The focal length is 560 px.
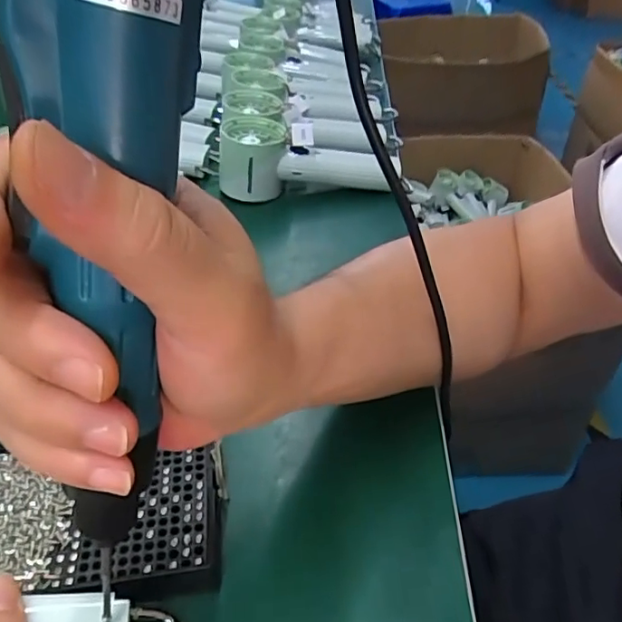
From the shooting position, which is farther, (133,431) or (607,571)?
(607,571)

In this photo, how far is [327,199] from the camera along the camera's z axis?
56.7 cm

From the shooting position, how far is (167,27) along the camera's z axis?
0.13 m

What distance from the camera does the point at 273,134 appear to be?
1.781 ft

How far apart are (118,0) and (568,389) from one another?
0.38m

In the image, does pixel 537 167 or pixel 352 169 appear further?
pixel 537 167

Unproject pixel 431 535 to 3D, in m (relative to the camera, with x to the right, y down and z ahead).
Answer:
(0.060, 0.112, 0.275)

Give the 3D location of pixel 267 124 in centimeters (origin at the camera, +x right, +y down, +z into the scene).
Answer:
(-4.2, -18.1, 54.8)

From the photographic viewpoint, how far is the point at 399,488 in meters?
0.29

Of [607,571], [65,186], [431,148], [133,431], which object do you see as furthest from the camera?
[431,148]

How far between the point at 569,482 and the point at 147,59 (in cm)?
39.4

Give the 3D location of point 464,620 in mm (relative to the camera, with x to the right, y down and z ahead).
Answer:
(71, 143, 252)

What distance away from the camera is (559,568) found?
39.2 cm

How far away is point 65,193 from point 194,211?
5.7 centimetres

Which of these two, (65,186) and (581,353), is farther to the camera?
(581,353)

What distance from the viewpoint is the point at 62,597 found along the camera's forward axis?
232 mm

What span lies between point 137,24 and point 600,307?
318mm

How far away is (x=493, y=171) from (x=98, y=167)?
4.758 feet

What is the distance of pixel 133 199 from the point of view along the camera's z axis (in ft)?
0.41

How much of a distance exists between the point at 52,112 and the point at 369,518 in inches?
9.21

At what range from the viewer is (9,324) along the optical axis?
141 mm

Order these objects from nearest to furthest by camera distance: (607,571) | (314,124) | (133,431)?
(133,431)
(607,571)
(314,124)

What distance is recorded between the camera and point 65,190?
115 mm
